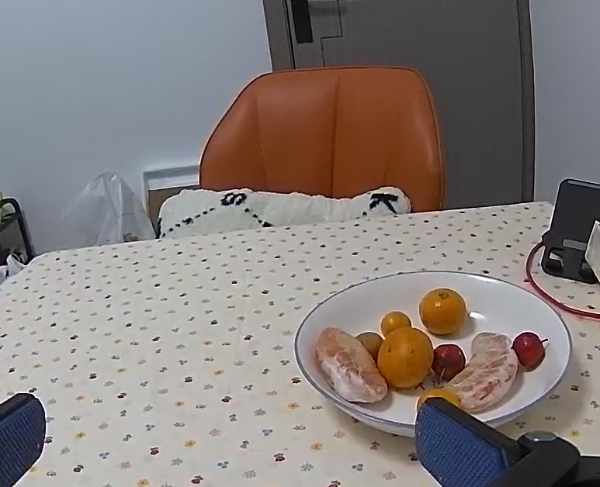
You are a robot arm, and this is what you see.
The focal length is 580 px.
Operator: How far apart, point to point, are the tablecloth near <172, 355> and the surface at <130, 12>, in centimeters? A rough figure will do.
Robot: About 161 centimeters
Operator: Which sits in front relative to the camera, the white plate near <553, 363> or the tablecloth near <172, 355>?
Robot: The white plate
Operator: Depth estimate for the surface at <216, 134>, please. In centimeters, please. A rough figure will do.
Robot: About 110 centimeters
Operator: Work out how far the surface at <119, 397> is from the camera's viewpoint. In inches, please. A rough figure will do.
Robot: About 17 inches
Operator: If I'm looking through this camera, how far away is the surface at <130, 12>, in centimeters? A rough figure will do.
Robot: About 177 centimeters
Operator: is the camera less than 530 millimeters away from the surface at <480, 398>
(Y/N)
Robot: Y
